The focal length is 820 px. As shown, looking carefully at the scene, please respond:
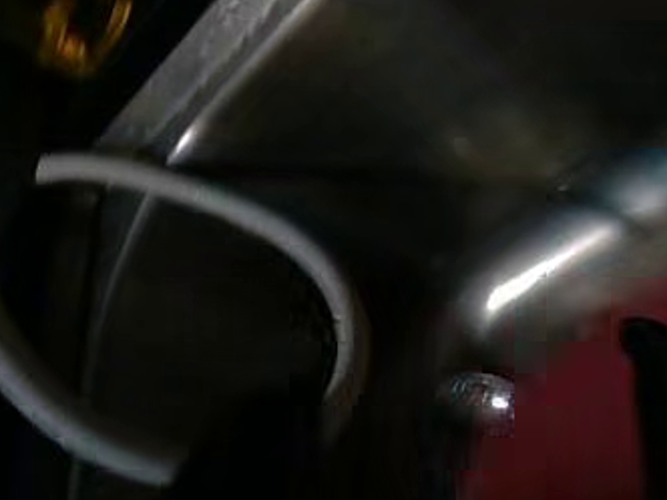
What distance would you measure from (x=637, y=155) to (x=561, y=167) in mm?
37

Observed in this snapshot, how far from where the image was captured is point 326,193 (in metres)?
0.379

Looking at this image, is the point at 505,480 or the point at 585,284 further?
the point at 585,284

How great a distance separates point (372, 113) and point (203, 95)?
71mm

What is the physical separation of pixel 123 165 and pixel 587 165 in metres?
0.214

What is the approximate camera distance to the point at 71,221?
0.387m

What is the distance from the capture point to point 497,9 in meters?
0.304

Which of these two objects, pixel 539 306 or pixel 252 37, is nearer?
pixel 252 37

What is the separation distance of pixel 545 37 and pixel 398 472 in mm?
229

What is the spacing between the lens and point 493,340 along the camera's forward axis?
0.418 meters

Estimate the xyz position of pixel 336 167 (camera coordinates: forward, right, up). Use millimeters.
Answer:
(368, 2, 38)

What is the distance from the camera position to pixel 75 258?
0.377 m

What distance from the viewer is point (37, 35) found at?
1.174ft

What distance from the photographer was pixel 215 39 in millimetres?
328

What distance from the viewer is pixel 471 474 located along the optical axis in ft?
1.074

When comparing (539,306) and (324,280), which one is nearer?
(324,280)

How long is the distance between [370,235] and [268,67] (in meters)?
0.113

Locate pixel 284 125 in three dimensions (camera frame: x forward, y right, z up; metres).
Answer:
(0.348, -0.020, 0.054)

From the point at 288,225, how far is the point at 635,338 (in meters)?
0.245

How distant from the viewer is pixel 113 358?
35.1 cm

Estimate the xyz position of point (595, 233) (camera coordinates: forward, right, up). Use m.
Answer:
(0.390, 0.131, 0.009)
